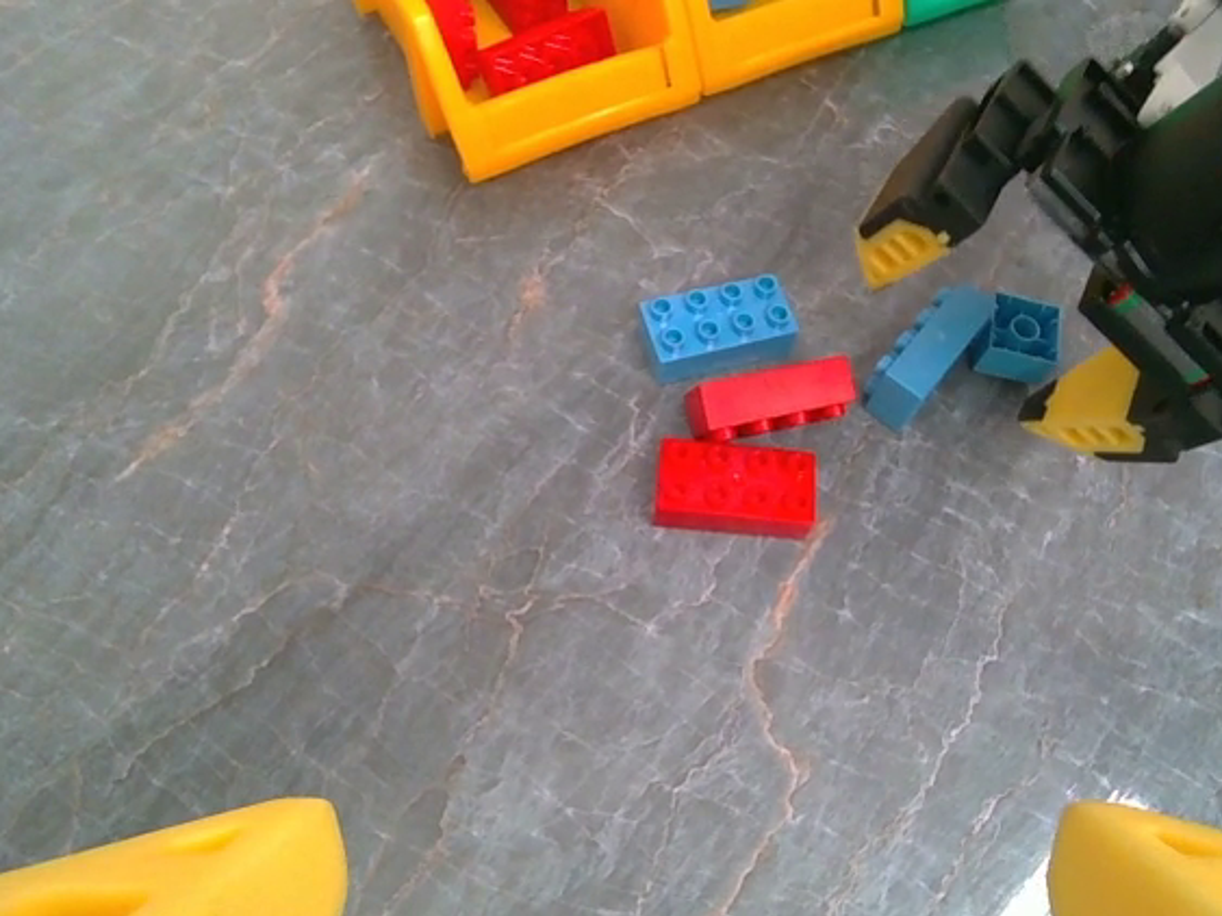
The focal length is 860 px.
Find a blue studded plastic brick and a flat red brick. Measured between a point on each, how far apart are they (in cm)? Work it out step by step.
Blue studded plastic brick: at (719, 326), depth: about 36.3 cm
Flat red brick: at (736, 485), depth: about 34.1 cm
Offset in the image plane: about 6.9 cm
Depth offset = 36.3 - 34.1 = 2.2 cm
Distance = sqrt(offset in the image plane^2 + depth offset^2) = sqrt(6.9^2 + 2.2^2) = 7.2 cm
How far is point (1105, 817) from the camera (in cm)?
8.5
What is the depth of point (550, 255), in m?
0.397
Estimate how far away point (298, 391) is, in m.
0.359
